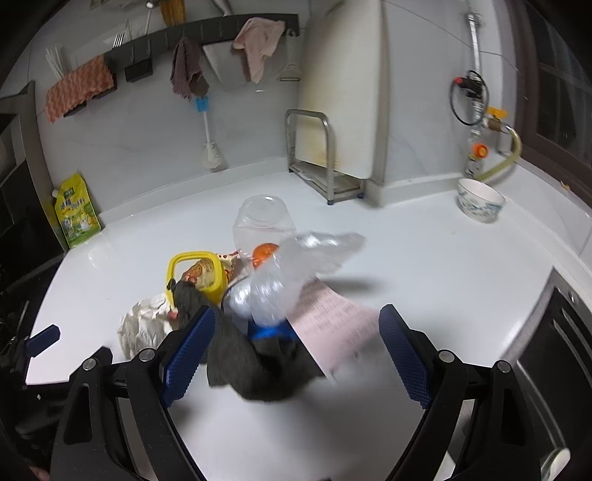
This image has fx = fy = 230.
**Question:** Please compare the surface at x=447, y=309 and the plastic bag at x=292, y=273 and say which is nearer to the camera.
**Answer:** the plastic bag at x=292, y=273

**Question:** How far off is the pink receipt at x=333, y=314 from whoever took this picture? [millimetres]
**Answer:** 174 mm

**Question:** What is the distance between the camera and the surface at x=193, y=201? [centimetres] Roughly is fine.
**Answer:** 49 cm

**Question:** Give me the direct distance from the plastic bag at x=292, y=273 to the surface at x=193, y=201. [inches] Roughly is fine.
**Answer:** 17 in

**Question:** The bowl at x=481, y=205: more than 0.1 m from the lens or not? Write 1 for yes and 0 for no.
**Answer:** 1

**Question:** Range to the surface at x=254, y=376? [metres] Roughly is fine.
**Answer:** 0.16 m

